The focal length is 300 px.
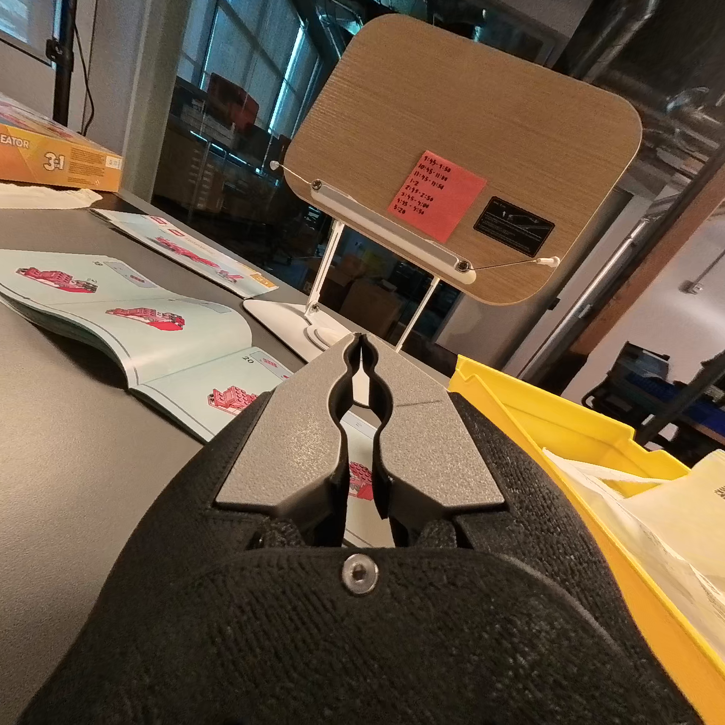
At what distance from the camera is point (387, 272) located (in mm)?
4132

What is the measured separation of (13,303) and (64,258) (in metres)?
0.11

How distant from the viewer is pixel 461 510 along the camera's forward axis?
6.4cm

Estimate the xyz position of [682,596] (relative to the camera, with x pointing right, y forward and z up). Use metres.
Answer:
(0.157, 0.150, -0.115)

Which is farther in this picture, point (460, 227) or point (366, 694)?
point (460, 227)

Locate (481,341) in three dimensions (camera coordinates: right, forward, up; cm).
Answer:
(154.1, 394.7, 26.7)

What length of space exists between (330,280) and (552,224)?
2716 millimetres

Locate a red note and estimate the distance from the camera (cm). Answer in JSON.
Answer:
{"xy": [437, 196], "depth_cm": 33.5}

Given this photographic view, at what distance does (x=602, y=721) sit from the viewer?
3.7 centimetres

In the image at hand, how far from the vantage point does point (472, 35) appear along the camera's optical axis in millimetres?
2924

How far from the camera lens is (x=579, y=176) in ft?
1.00

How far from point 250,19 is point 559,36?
3.54m

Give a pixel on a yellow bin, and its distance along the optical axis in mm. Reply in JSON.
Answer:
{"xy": [549, 423], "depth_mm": 291}

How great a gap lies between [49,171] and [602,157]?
65.9 cm

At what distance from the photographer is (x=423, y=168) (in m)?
0.34

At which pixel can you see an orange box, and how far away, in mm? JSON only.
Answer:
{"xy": [59, 161], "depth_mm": 407}

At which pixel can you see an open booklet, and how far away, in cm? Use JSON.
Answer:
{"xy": [157, 341], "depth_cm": 21.5}

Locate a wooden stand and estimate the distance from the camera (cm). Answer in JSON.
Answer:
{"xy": [451, 129], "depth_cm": 33.4}

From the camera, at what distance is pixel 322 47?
4.42 meters

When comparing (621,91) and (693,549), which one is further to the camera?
(621,91)

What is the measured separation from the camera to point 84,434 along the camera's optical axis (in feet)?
0.51

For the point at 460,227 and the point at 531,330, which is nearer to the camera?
the point at 460,227
